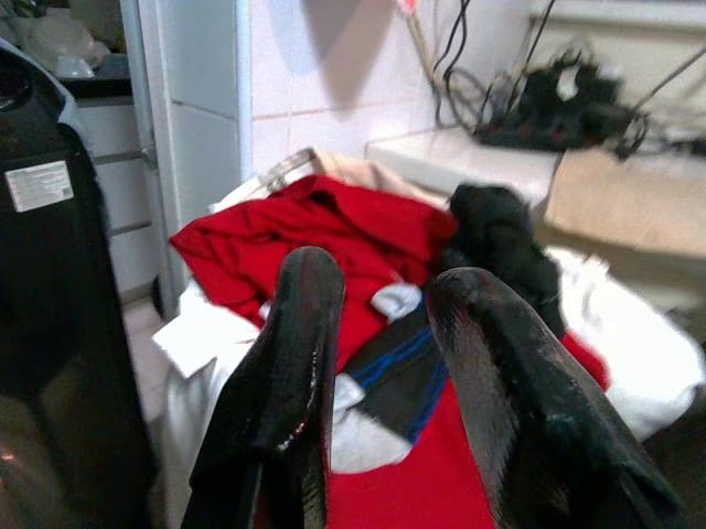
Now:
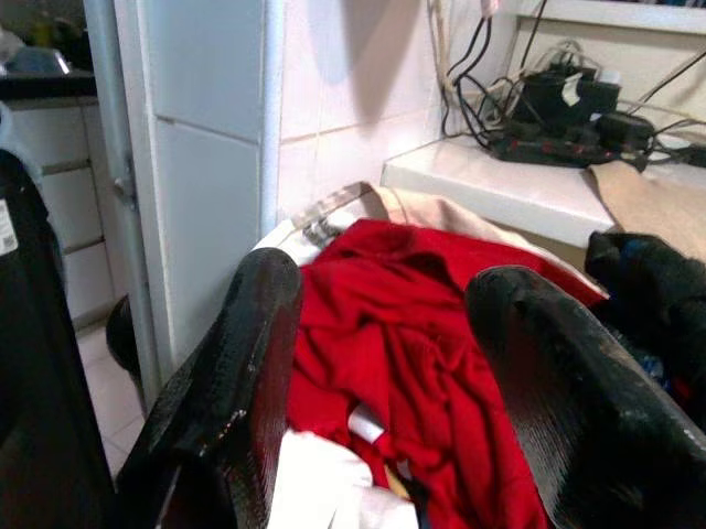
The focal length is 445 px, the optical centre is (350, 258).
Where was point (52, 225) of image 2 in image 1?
[99, 186]
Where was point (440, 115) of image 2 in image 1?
[432, 106]
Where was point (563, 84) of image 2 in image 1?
[558, 78]
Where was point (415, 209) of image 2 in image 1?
[349, 170]
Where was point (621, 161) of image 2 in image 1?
[601, 149]
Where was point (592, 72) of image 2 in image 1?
[595, 67]
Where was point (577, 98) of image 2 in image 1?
[575, 92]
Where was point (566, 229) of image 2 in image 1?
hidden
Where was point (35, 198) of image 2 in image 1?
[87, 162]
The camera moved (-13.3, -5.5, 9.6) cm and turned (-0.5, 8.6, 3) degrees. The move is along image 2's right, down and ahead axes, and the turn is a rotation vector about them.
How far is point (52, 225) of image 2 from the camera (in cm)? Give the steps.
Same point in image 1: (99, 186)
Lens distortion: small
With the camera's turn undone = (99, 186) rotated by (0.5, -8.6, -3) degrees = (-3, 191)
Shift in x = -3 − 52 = -55 px
Pixels from centre = -3 − 350 = -353 px
Depth = (focal length × move right − pixels from centre × move ahead) / shift = (445 × (-13.3) − (-353) × 9.6) / (-55) = (-5918.5 − (-3388.8)) / (-55) = -2529.7 / (-55) = 46.0 cm
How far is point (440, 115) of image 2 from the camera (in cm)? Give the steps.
Same point in image 1: (432, 106)
Lens distortion: small
With the camera's turn undone = (432, 106) rotated by (0.5, -8.6, -3) degrees = (356, 102)
Shift in x = 356 − 440 = -84 px
Pixels from centre = 356 − 350 = 6 px
Depth = (focal length × move right − pixels from centre × move ahead) / shift = (445 × (-13.3) − 6 × 9.6) / (-84) = (-5918.5 − 57.6) / (-84) = -5976.1 / (-84) = 71.1 cm
